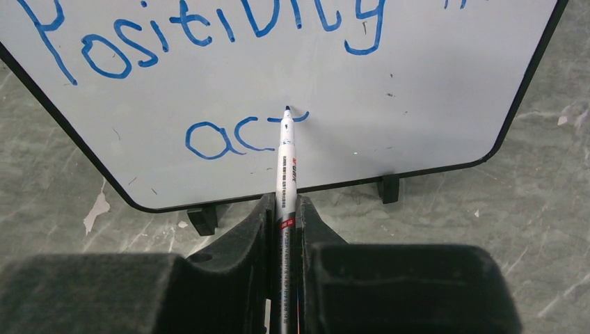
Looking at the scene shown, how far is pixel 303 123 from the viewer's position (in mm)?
199

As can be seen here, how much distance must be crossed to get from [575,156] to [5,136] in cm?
53.9

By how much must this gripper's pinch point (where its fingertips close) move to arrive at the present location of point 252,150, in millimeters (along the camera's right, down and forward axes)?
(-28, -29, 64)

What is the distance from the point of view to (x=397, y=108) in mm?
195

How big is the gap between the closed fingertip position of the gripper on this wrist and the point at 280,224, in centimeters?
2.1

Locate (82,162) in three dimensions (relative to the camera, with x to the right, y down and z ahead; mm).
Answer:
(-207, -3, 283)

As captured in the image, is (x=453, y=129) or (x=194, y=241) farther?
(x=194, y=241)

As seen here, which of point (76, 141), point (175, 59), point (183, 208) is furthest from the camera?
point (183, 208)

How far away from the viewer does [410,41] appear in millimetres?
165

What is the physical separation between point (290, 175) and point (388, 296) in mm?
118

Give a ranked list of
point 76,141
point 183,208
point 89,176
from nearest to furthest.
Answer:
point 76,141, point 183,208, point 89,176

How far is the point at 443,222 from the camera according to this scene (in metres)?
0.268

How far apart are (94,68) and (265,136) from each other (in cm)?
10.4

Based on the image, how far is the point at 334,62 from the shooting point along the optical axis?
0.559ft

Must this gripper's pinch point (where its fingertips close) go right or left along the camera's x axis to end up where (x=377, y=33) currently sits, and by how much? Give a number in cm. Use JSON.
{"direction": "right", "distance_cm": 4.7}

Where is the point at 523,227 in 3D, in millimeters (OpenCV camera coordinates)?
(199, 55, 266)

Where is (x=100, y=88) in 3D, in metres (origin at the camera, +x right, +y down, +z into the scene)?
(-0.116, -0.044, 0.173)

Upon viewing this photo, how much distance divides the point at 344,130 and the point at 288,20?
0.265 ft

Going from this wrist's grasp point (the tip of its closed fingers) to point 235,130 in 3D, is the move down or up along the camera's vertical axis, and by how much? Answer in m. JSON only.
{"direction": "up", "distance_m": 0.042}

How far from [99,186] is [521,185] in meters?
0.389

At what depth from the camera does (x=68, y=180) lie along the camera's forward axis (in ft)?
0.922

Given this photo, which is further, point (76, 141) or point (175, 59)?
point (76, 141)

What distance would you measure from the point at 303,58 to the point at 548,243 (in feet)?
0.887

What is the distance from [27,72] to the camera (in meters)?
0.163

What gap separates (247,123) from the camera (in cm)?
19.6

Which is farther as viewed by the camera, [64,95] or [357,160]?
[357,160]

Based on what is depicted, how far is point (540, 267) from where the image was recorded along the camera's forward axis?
26.1 cm
